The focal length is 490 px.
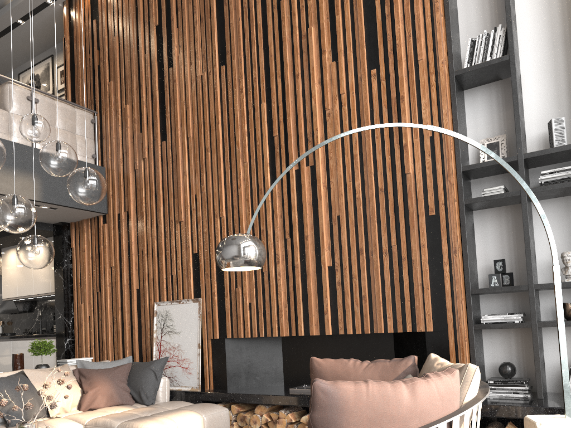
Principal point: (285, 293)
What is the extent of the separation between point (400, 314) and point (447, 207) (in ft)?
3.13

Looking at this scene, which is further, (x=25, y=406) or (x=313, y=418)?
(x=25, y=406)

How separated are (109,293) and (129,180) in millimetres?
1447

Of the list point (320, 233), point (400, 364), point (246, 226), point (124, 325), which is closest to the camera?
point (400, 364)

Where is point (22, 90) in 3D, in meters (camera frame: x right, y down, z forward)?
(-2.98, -2.30, 5.52)

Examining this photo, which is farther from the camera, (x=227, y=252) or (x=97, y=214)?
(x=97, y=214)

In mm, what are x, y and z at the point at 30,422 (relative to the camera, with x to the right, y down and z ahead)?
(-1558, 787, 2981)

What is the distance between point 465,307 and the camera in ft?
13.1

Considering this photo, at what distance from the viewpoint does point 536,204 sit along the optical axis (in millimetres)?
2848

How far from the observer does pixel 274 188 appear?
4.85 metres

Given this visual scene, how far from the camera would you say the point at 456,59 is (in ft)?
13.9

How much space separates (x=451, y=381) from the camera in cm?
227

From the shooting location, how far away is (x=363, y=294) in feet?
14.2

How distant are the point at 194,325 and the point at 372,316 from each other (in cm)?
205

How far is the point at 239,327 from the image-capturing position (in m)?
5.03

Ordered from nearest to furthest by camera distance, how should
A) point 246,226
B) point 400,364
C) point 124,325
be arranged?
point 400,364
point 246,226
point 124,325

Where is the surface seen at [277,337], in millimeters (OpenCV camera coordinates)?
(-88, 481, 5326)

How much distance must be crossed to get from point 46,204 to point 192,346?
94.2 inches

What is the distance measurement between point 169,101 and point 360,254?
3.09 meters

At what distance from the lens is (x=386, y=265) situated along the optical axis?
4.22 m

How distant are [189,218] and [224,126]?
3.50 feet

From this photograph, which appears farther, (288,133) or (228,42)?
(228,42)

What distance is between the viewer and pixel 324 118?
4591mm
